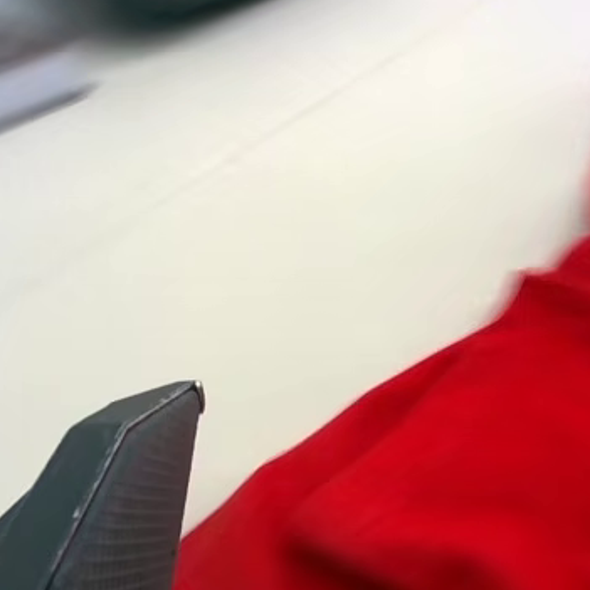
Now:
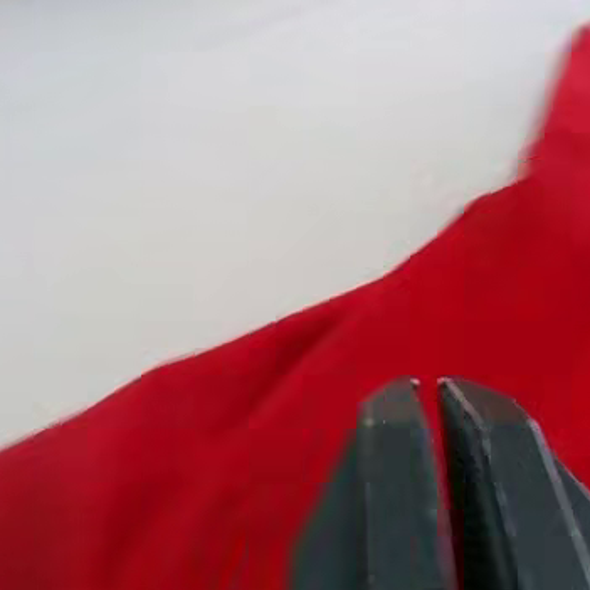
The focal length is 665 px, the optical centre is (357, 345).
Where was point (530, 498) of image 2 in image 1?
on the gripper
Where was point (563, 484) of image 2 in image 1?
on the gripper
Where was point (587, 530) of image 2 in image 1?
on the gripper
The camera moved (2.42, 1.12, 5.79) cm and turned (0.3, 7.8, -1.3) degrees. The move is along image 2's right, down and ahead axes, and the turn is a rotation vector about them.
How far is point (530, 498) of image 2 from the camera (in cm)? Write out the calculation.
Same point in image 1: it moves with the camera, so can't triangulate
Depth ≈ 6.7 cm
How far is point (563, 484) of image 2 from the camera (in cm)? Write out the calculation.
Same point in image 1: it moves with the camera, so can't triangulate
Depth ≈ 6.9 cm
